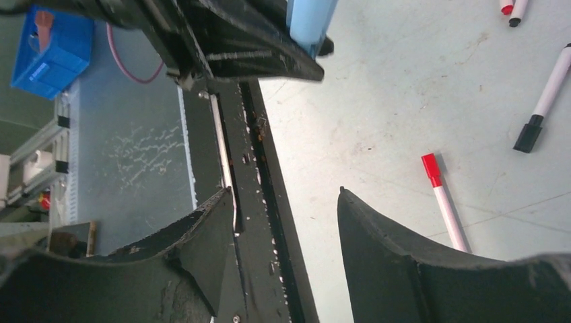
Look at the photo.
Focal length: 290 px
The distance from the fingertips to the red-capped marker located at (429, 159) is 0.202 meters.
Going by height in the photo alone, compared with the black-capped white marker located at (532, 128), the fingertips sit lower.
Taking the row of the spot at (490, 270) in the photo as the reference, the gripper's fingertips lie above it.
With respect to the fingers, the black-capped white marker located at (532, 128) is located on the right.
